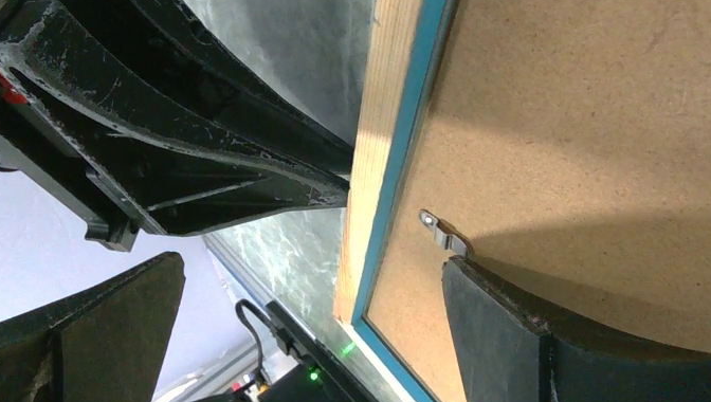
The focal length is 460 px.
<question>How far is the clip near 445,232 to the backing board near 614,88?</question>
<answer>73 mm</answer>
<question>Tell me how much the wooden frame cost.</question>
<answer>I can't tell what the frame cost from a photo.</answer>
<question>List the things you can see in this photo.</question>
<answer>I can see a brown board in a wooden frame with a blue-green edge, a small metal clip, black gripper parts, a cable and a mottled grey surface.</answer>
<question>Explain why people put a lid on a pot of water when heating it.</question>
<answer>A lid traps heat and steam, so the water comes to a boil faster.</answer>
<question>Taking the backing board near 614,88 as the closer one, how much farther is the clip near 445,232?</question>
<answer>64 mm</answer>
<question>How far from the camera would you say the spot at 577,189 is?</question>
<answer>105 mm</answer>
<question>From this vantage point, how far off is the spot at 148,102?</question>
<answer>137 mm</answer>
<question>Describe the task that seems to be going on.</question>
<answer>The robot seems to be handling the back of a frame, perhaps to assemble it or take it apart.</answer>
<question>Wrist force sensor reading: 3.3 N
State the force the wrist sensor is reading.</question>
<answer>3.3 N</answer>
